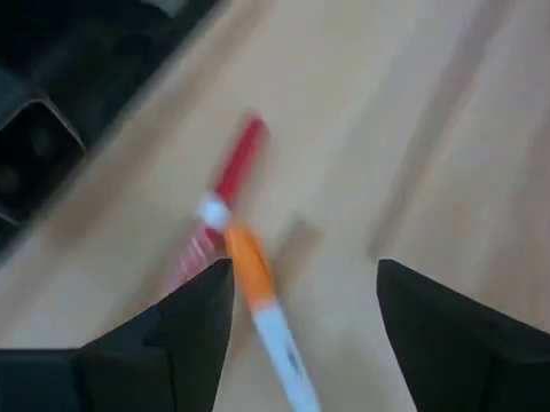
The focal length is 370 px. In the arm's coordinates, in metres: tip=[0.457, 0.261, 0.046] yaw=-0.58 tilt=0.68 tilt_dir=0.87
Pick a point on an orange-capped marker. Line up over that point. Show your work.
Orange-capped marker: pixel (252, 272)
Spot straight below the gripper: (286, 289)
Offset right in the image: about -0.015 m
Offset up in the image: about 0.006 m
Image right, in the arm's axes = (cos(yaw), sin(yaw)) = (cos(-0.58), sin(-0.58)) = (0.836, -0.548)
Image up, in the arm's axes = (-sin(yaw), cos(yaw)) = (0.548, 0.836)
Move = offset right * image right + offset up * image up = -0.015 * (0.836, -0.548) + 0.006 * (0.548, 0.836) = (-0.009, 0.013) m
New position = tip + move = (0.457, 0.261) + (-0.009, 0.013) = (0.448, 0.274) m
Length of the move = sqrt((-0.009)^2 + 0.013^2) = 0.016 m
Lined up before the move (within 0.02 m)? 0.016 < 0.02, so yes
